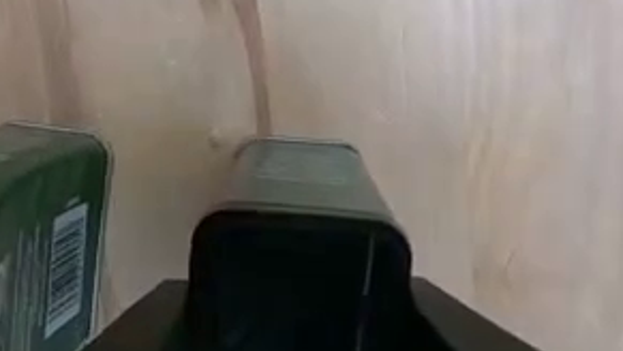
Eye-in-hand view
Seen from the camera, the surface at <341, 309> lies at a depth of 3.6 inches.
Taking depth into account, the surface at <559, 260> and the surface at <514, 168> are 1.0 inches apart.
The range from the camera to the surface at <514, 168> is 6.9 inches.
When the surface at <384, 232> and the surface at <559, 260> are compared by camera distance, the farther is the surface at <559, 260>.
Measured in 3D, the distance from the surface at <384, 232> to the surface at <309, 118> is 3.3 inches.
